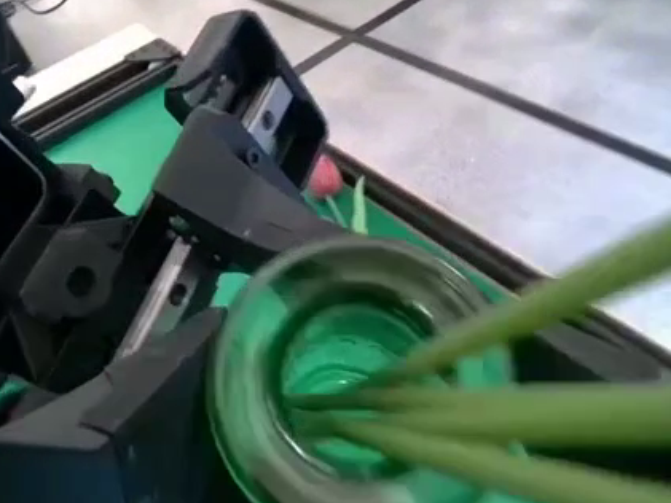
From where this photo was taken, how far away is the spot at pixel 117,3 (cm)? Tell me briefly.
Approximately 262.4 cm.

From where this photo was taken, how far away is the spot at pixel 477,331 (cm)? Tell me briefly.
Approximately 7.8 cm.

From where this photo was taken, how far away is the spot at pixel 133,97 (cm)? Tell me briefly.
Approximately 65.1 cm.

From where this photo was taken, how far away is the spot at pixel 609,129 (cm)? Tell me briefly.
Approximately 175.0 cm.

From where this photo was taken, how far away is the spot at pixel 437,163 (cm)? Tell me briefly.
Approximately 171.6 cm.

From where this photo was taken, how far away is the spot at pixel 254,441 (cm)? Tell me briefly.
Approximately 8.4 cm.

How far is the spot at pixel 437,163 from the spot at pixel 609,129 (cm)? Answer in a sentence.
It's about 58.1 cm.

